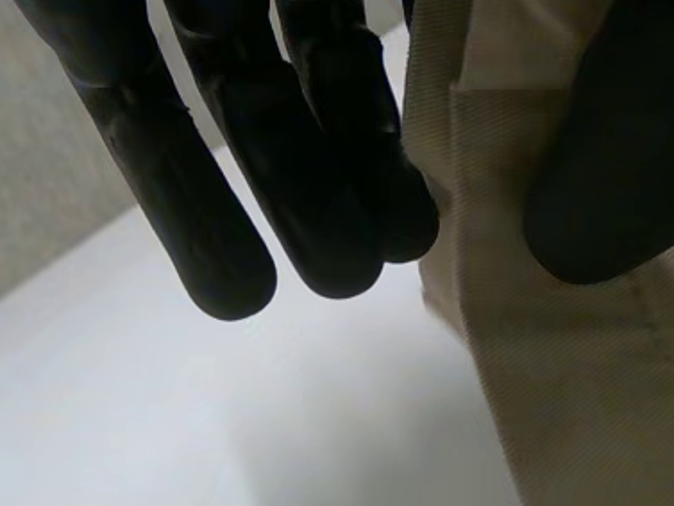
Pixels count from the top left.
### If you measured from the camera, how much farther would the spot at (387, 292) be than the spot at (285, 449)?
A: 4.5 cm
B: 2.9 cm
A

### How far does the camera sit from the spot at (211, 435)?
A: 55.8 cm
B: 12.3 cm
C: 26.2 cm
D: 118.8 cm
C

### is the spot at (183, 320) further away than 60 cm from cam
A: Yes
B: No
B

### What's the additional depth of the spot at (25, 251) compared with the spot at (460, 362)?
A: 41.3 cm
B: 81.0 cm
A

### What's the distance to the spot at (63, 328) from the camera position?
A: 4.9 cm
B: 46.5 cm
C: 22.0 cm
D: 10.4 cm
B

### Estimate the true distance between the spot at (63, 328) and the spot at (25, 251).
A: 9.3 cm
B: 19.7 cm
C: 41.6 cm
B

